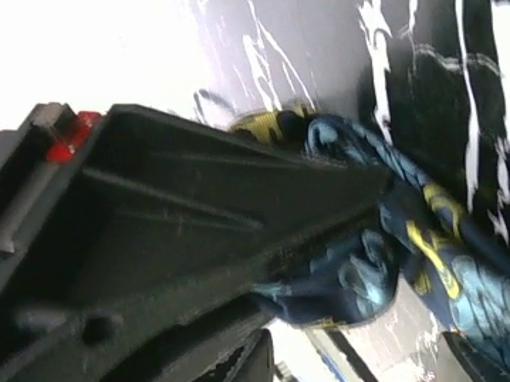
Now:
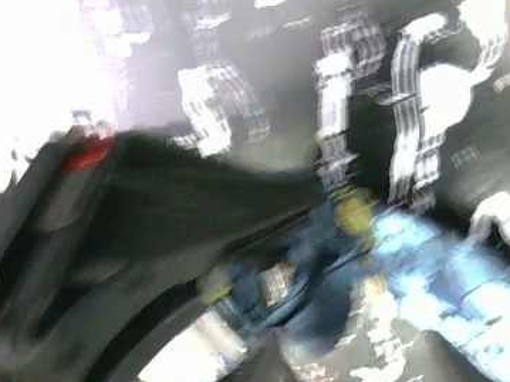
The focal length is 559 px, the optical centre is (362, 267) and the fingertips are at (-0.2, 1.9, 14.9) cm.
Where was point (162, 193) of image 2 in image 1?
[159, 192]
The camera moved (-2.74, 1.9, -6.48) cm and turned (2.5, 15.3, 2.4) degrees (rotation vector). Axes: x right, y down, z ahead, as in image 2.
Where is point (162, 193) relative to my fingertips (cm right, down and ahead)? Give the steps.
Same point in image 1: (159, 192)
Lens distortion: small
With the camera's turn undone = (159, 192) rotated by (-2.5, -15.3, -2.4) degrees = (-35, 221)
Shift in x = -35 - 162 = -197 px
Pixels from centre = -35 - 362 = -397 px
Depth = (focal length * move right - pixels from centre * move ahead) / shift = (559 * (-2.74) - (-397) * (-6.48)) / (-197) = (-1531.66 - 2572.56) / (-197) = -4104.22 / (-197) = 20.8 cm
Right of the camera = (x - centre x) * depth / focal length = (162 - 362) * 20.8 / 559 = -7.4 cm
Down from the camera = (y - centre y) * depth / focal length = (193 - 267) * 20.8 / 559 = -2.8 cm
Offset = (right, down, depth) - fingertips = (-7.4, -2.8, 20.8) - (-0.2, 1.9, 14.9) = (-7.2, -4.7, 5.9) cm
Would closing now pinch that exact spot? no
